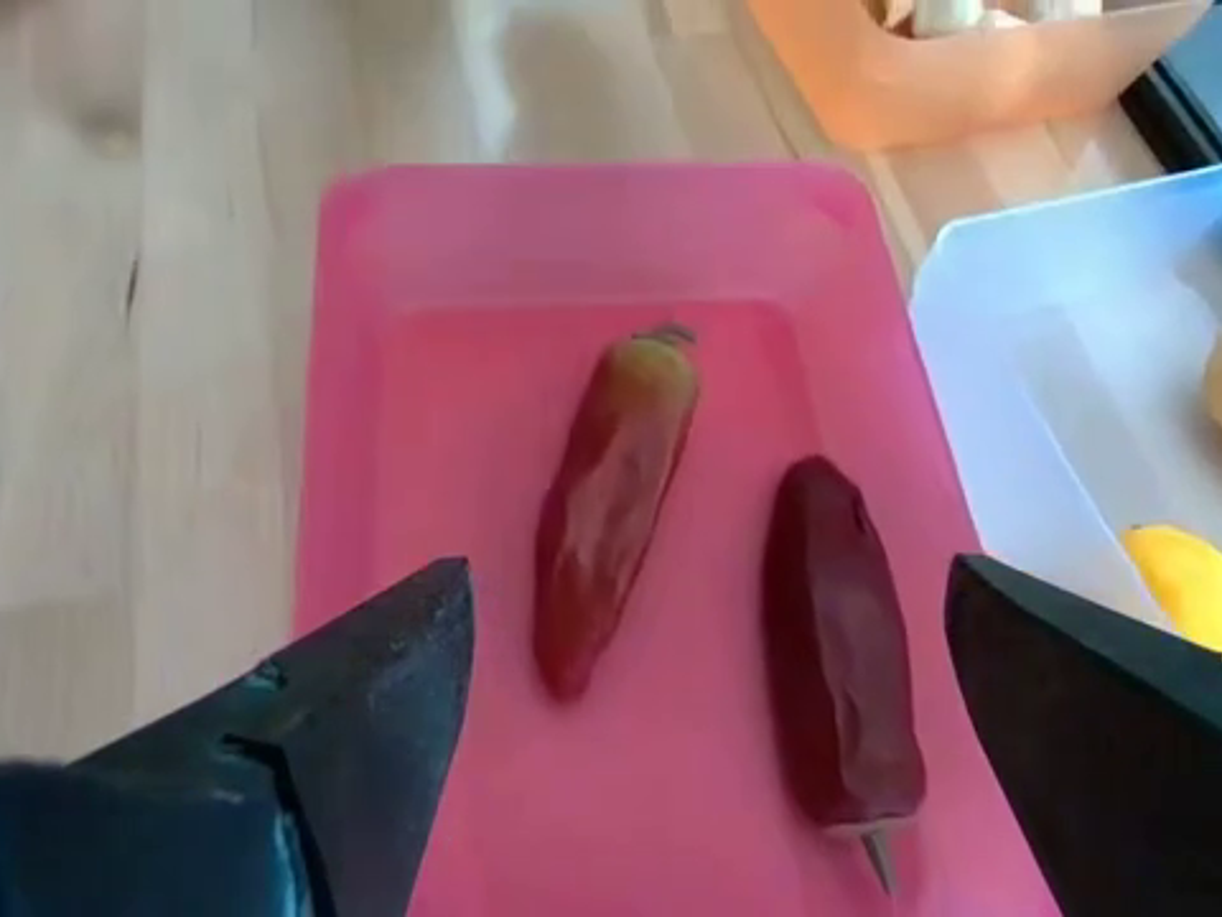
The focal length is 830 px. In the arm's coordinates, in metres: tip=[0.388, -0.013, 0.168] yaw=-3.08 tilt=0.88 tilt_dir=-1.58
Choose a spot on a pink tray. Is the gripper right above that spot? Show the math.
Pink tray: pixel (406, 255)
Going straight down, the gripper lands at: (620, 783)
Offset right in the picture: about -0.082 m
Offset up in the picture: about 0.172 m
Picture right, in the arm's axes = (cos(yaw), sin(yaw)) = (cos(-3.08), sin(-3.08)) = (-0.998, -0.062)
Picture up, in the arm's axes = (-sin(yaw), cos(yaw)) = (0.062, -0.998)
Move = offset right * picture right + offset up * picture up = -0.082 * (-0.998, -0.062) + 0.172 * (0.062, -0.998) = (0.092, -0.167) m
Target = tip + move = (0.388, -0.013) + (0.092, -0.167) = (0.480, -0.180) m
Distance to move = sqrt(0.092^2 + (-0.167)^2) = 0.191 m
Lined up (within 0.02 m)? 0.191 >= 0.02, so no
